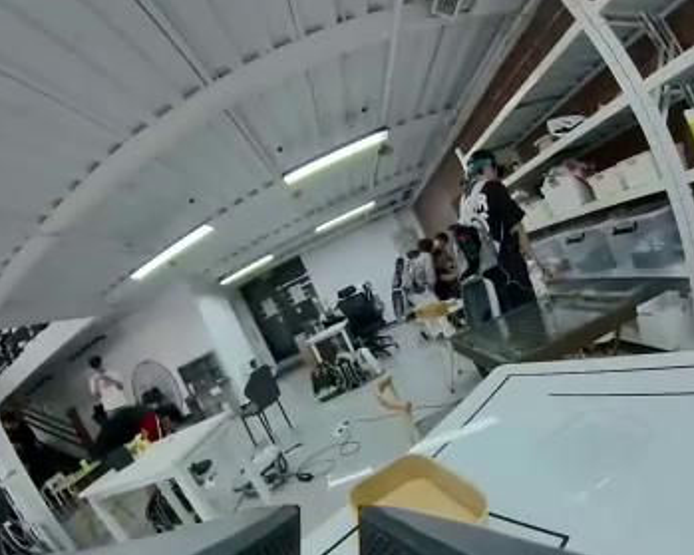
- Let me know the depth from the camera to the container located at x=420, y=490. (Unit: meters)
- The container located at x=420, y=490 sits about 0.33m away.
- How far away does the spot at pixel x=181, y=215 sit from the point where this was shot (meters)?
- Looks like 3.63m.
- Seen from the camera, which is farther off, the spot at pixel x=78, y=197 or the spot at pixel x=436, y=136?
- The spot at pixel x=436, y=136 is the farther one.
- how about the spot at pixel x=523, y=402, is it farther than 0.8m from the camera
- No.
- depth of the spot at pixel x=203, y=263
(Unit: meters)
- 5.33m.
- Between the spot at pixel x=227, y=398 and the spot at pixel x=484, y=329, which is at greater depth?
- The spot at pixel x=227, y=398, I'd say.
